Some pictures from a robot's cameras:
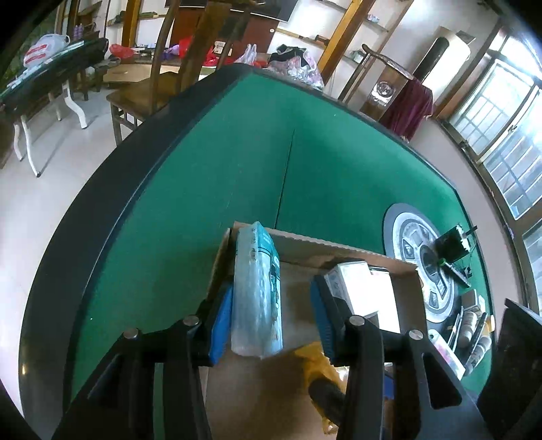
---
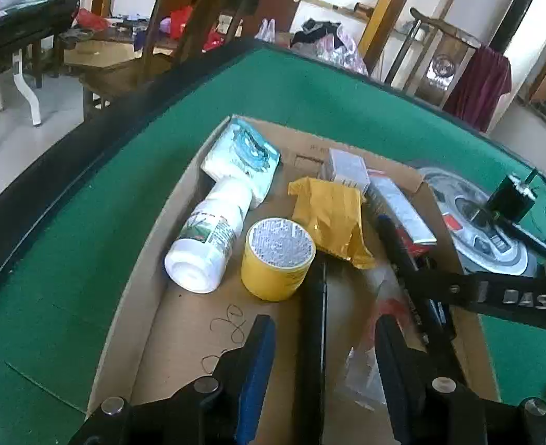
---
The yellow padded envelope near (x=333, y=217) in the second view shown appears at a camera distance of 207 millimeters.
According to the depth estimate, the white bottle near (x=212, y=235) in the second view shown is 167 millimeters from the camera.
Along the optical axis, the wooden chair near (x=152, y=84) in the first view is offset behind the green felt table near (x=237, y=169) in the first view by 253 millimeters.
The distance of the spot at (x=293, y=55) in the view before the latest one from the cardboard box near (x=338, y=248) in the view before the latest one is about 1616 millimeters.
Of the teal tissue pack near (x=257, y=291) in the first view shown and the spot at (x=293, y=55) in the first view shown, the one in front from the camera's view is the teal tissue pack near (x=257, y=291) in the first view shown.
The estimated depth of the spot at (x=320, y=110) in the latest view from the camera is 412 millimeters.
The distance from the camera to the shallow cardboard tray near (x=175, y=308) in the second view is 166 millimeters.
